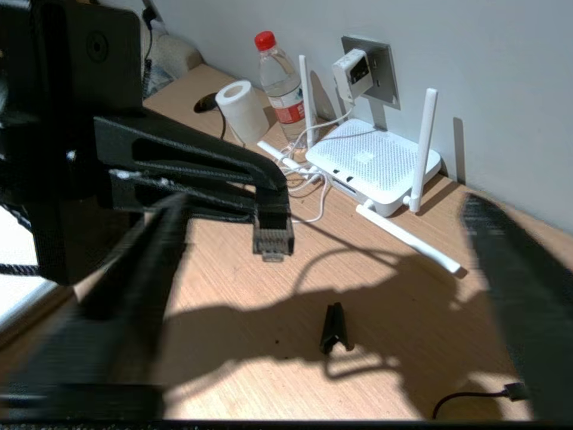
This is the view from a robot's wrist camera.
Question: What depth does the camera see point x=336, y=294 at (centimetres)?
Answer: Depth: 50.0 centimetres.

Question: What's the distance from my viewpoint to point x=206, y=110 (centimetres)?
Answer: Roughly 98.4 centimetres from the viewpoint.

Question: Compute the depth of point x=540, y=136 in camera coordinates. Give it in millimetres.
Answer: It's about 398 millimetres away.

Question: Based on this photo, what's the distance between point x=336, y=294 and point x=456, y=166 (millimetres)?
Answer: ~245 millimetres

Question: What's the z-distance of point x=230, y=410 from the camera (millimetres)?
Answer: The depth is 451 millimetres.

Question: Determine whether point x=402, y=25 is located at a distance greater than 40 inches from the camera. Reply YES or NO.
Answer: NO

